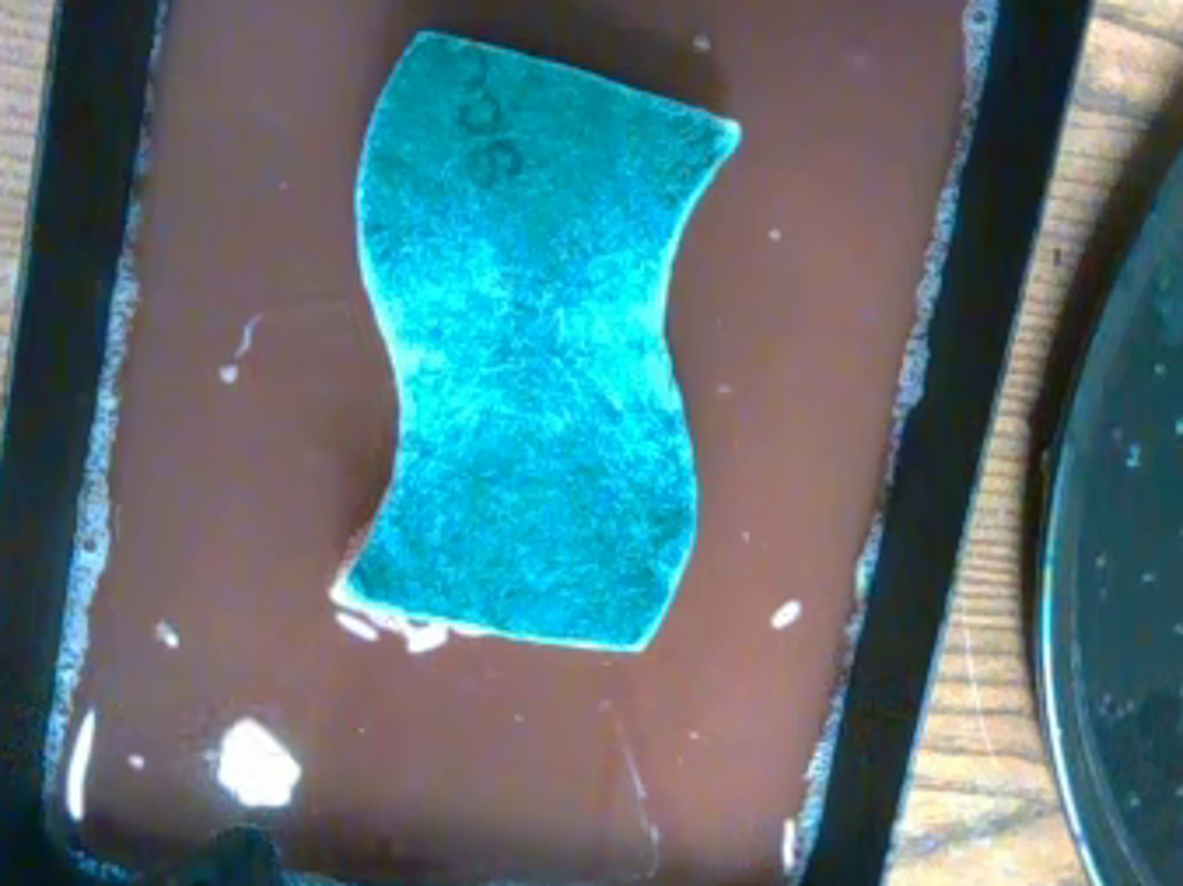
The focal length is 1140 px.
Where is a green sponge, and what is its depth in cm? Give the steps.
Location: (533, 173)
Edge pixels: (497, 631), (557, 67)
Span in the image = √((557 − 497)² + (631 − 67)²) = 567 px
Real span ≈ 11.2 cm
Distance = focal length × real span / span in the image = 1140 × 11.2 / 567 = 22.5 cm
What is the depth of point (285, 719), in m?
0.248
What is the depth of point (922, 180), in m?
0.263
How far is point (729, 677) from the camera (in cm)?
27.2
